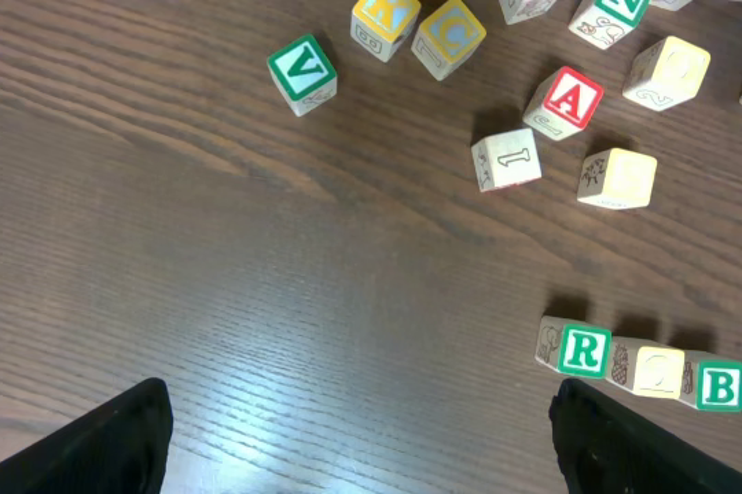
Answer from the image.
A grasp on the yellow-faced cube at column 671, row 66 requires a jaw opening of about 4.1 cm.
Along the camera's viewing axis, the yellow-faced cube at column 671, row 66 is 26.4 cm out.
